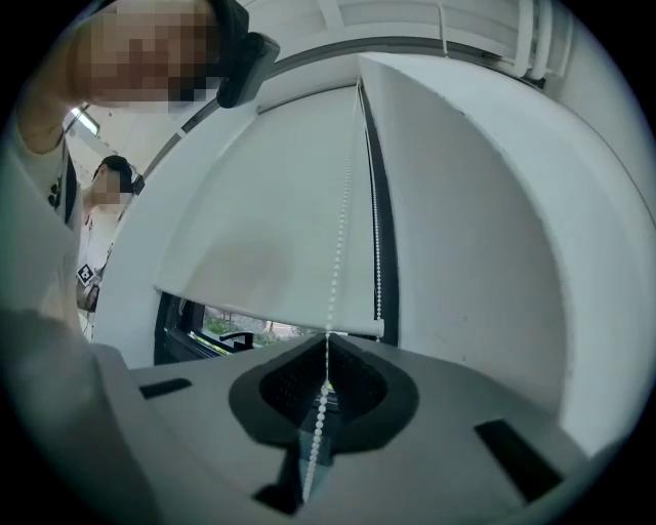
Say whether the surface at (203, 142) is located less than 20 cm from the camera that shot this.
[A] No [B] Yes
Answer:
A
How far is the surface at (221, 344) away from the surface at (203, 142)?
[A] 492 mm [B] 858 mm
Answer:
B
